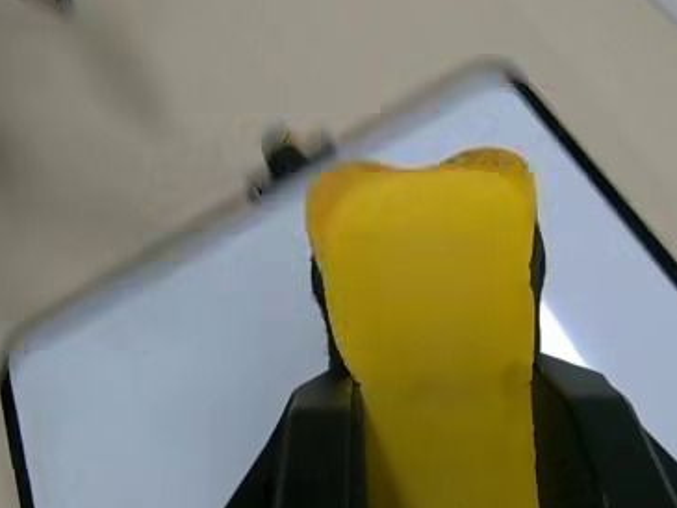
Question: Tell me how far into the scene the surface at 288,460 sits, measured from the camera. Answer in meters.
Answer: around 0.074 meters

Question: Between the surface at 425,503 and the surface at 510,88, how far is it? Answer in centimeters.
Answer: around 17.9 centimeters

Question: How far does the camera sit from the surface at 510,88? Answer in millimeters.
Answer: around 239 millimeters

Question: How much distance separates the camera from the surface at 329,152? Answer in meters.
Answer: around 0.250 meters

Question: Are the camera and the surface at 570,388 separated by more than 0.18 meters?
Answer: no

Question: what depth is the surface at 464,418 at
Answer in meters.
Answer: around 0.091 meters

